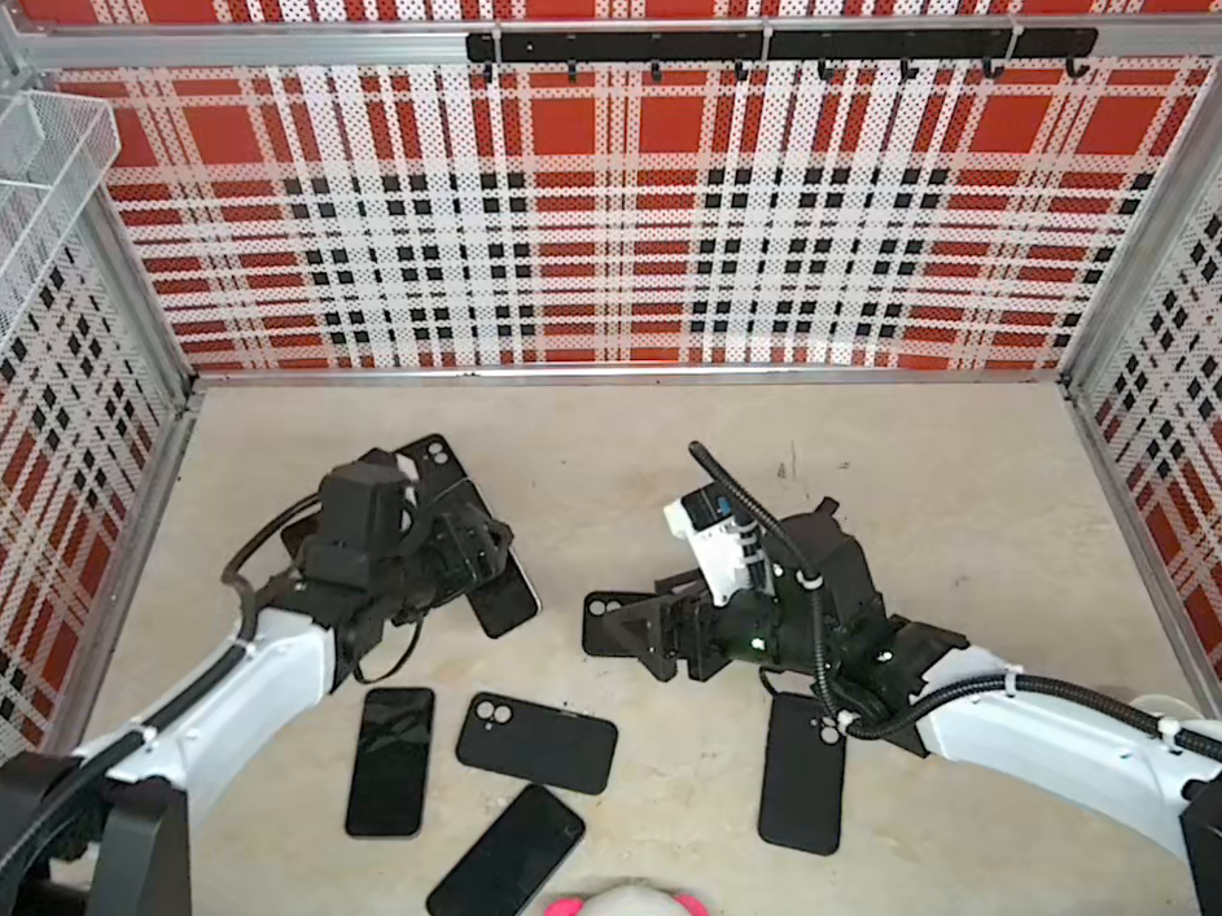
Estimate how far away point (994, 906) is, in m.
0.821
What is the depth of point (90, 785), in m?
0.456
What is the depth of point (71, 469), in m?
1.039
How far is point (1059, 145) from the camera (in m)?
1.025
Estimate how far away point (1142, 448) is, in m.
1.150
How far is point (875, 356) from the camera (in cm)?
127.3
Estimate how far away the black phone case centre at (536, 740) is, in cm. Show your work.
Physical span ≈ 15.3 cm
Endpoints: (460, 724), (613, 757)
Apparent span = √((613 − 460)² + (757 − 724)²) = 157 px
Focal length ≈ 950 px
Distance = focal length × physical span / apparent span = 950 × 15.3 / 157 = 92.6 cm
